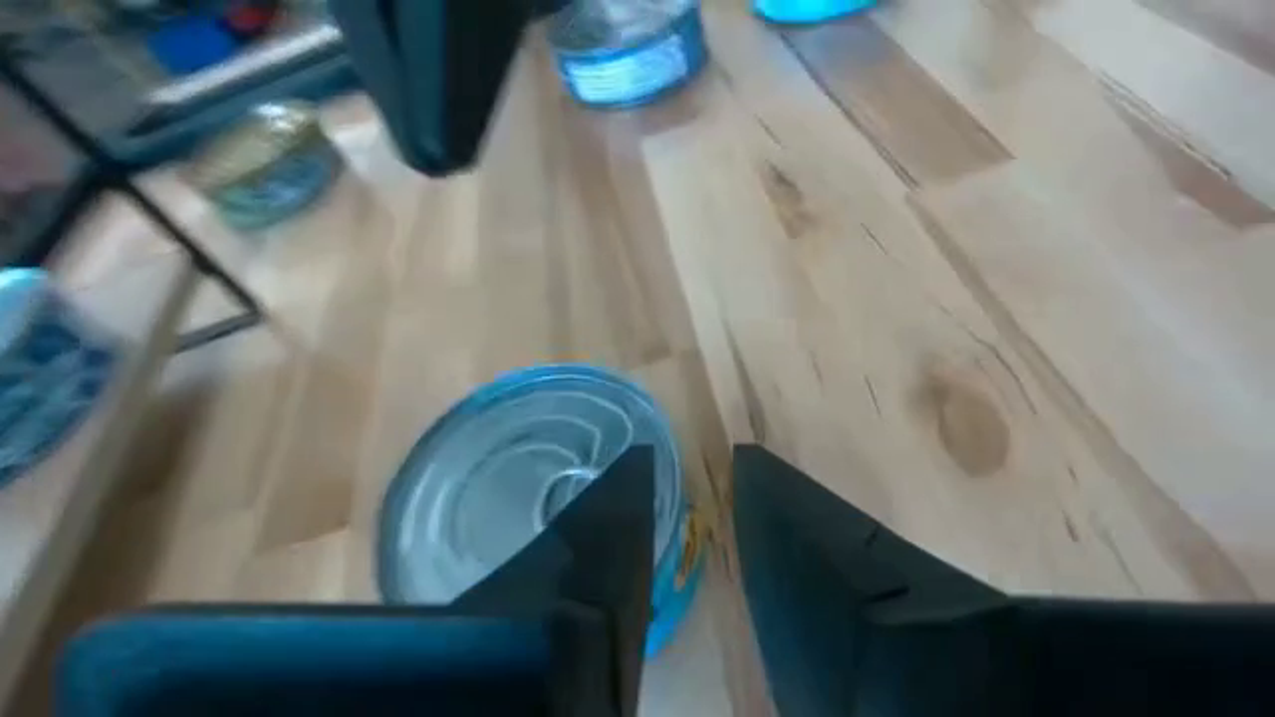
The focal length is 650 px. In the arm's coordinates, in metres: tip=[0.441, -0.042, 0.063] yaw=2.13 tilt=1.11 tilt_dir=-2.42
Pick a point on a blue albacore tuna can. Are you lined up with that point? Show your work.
Blue albacore tuna can: pixel (630, 48)
Where the gripper would land if lowered straight down: (772, 628)
Error right in the image: about -0.027 m
Error up in the image: about 0.274 m
Image right, in the arm's axes = (cos(yaw), sin(yaw)) = (cos(2.13), sin(2.13)) = (-0.531, 0.848)
Image up, in the arm's axes = (-sin(yaw), cos(yaw)) = (-0.848, -0.531)
Move = error right * image right + error up * image up = -0.027 * (-0.531, 0.848) + 0.274 * (-0.848, -0.531) = (-0.218, -0.168) m
Goal = tip + move = (0.441, -0.042) + (-0.218, -0.168) = (0.223, -0.210) m
Distance to move = sqrt((-0.218)^2 + (-0.168)^2) = 0.275 m
Lined up (within 0.02 m)? 0.275 >= 0.02, so no
